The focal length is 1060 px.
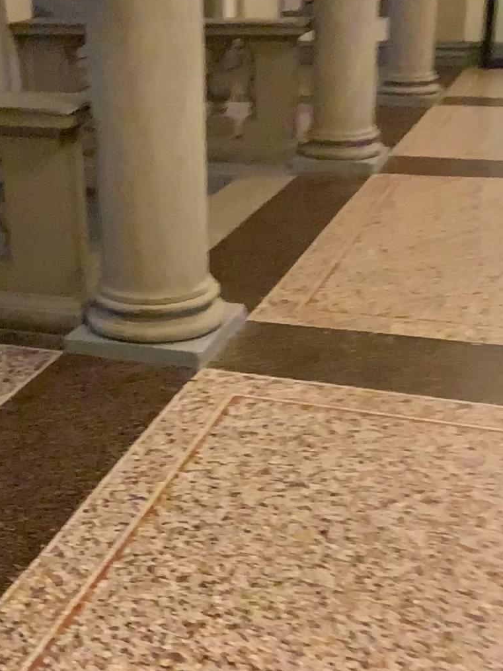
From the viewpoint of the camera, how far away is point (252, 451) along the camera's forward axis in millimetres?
3084

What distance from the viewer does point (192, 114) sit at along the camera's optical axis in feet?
11.8

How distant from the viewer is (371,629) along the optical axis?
2.31 m

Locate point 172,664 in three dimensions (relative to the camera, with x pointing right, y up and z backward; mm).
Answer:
(-165, -687, -2185)

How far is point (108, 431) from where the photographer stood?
3203 mm

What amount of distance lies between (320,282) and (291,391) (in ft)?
3.64

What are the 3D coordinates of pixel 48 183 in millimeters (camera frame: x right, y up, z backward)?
(-745, 559, -3853)

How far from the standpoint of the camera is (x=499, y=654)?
2.23 metres

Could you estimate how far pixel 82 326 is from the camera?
12.7 feet

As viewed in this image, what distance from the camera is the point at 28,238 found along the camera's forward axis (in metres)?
3.93

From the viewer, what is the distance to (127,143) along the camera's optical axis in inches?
139

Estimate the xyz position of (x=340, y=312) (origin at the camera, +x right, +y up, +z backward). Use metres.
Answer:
(0.35, 0.09, -4.16)

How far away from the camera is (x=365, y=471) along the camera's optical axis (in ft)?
9.78
